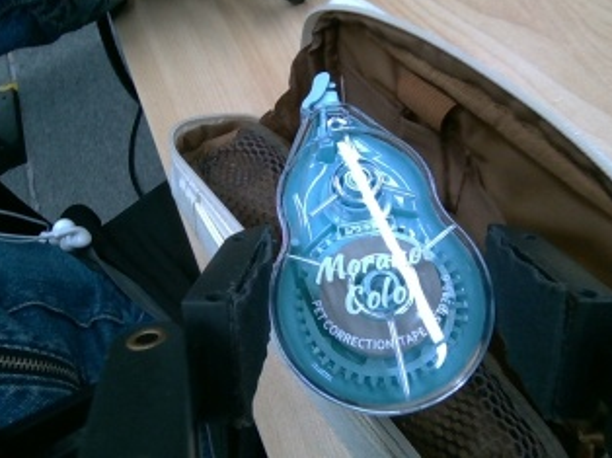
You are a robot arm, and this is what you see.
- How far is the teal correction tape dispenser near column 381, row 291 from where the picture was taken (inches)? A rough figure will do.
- approximately 3 inches
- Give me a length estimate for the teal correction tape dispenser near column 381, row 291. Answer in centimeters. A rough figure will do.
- approximately 6 centimeters
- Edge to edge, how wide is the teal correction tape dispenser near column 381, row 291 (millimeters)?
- approximately 40 millimeters
